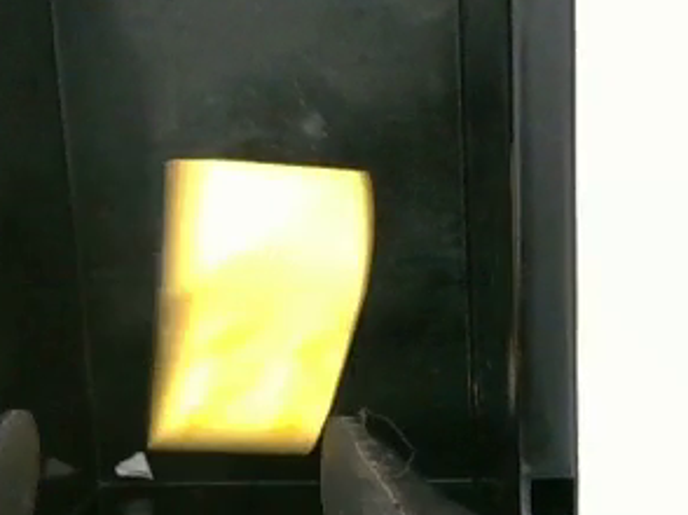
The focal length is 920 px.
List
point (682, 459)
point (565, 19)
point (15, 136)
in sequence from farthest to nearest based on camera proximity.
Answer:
point (682, 459)
point (15, 136)
point (565, 19)

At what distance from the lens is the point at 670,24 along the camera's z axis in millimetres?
224

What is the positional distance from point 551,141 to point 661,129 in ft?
0.286

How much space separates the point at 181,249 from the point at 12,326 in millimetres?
40

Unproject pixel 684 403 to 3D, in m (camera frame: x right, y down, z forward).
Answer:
(0.082, 0.036, 0.236)

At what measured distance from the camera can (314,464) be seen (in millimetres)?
235

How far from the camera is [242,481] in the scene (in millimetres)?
237

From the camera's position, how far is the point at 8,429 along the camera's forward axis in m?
0.131

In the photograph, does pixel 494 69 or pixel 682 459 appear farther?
pixel 682 459

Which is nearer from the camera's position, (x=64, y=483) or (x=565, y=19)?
(x=565, y=19)

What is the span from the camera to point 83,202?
0.752 ft

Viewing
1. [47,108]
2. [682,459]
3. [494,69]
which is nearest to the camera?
[494,69]

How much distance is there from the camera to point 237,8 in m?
0.222

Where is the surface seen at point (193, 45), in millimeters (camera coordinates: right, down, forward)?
(-37, -51, 224)

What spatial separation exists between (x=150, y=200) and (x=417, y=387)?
0.268 feet

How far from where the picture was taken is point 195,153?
227 mm

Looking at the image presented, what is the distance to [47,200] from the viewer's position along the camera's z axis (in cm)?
21.4

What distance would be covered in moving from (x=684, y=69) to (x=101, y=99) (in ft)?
0.449

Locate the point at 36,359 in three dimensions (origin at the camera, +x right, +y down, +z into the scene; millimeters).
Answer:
(-70, 23, 200)

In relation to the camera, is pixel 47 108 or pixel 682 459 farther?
pixel 682 459

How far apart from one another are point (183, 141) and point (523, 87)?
102 millimetres

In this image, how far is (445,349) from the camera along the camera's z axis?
231mm
